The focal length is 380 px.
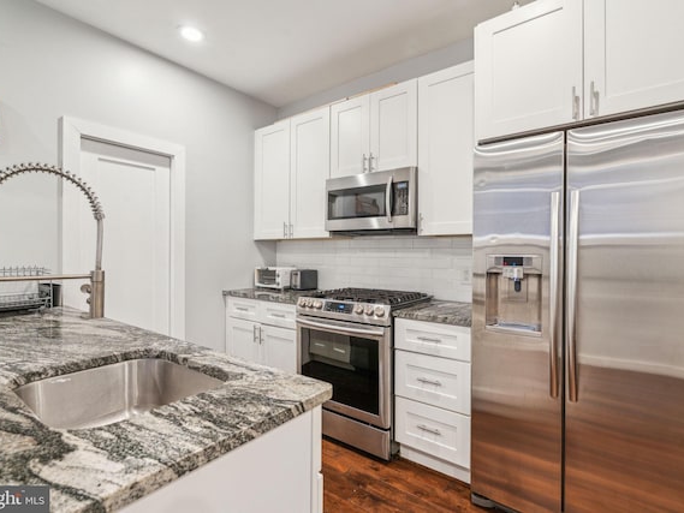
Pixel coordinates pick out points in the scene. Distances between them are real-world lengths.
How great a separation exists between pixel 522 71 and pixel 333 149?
1527 mm

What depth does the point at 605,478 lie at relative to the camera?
60.8 inches

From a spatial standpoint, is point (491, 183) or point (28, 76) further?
point (28, 76)

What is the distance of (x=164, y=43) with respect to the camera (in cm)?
273

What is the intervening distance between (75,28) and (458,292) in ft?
10.1

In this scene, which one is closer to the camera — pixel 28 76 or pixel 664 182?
pixel 664 182

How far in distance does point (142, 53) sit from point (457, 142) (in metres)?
2.37

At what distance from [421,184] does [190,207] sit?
6.22 feet

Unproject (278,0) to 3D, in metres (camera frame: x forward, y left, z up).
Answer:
(2.26, 0.38, 1.52)

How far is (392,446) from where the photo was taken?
236 centimetres

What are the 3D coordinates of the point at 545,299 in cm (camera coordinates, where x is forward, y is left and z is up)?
(168, -92, -20)

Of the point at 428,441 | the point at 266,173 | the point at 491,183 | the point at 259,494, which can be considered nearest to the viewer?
the point at 259,494

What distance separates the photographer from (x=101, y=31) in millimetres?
2590

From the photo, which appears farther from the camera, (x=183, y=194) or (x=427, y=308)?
(x=183, y=194)

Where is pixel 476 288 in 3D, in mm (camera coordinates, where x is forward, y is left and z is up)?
(1884, -678, -163)

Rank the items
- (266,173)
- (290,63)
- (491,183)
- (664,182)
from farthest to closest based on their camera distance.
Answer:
(266,173)
(290,63)
(491,183)
(664,182)

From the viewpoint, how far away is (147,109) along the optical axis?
2863 millimetres

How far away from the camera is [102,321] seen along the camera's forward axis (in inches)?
69.8

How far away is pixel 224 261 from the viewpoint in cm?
342

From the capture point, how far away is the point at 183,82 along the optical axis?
3.08 m

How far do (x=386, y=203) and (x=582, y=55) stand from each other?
1321 millimetres

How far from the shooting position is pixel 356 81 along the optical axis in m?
3.28

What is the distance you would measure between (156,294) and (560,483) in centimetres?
285
